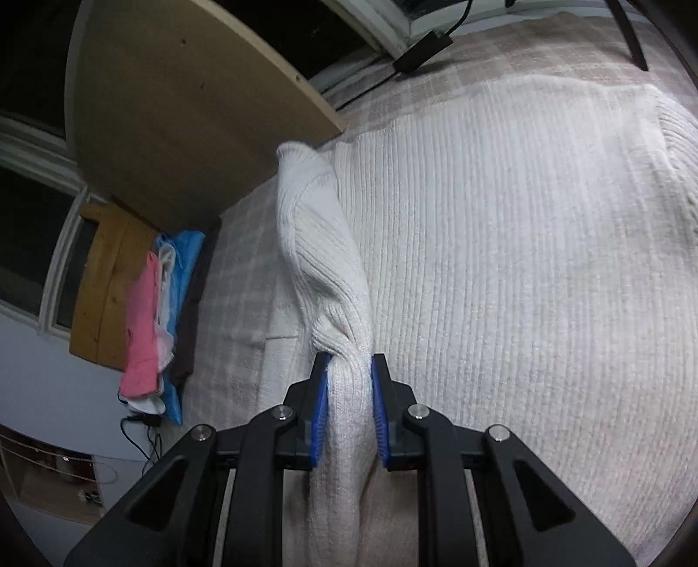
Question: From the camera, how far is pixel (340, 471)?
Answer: 11.7 cm

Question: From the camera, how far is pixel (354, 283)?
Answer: 13.8 cm

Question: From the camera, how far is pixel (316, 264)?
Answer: 14.0 cm

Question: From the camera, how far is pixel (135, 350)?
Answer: 27.4 cm

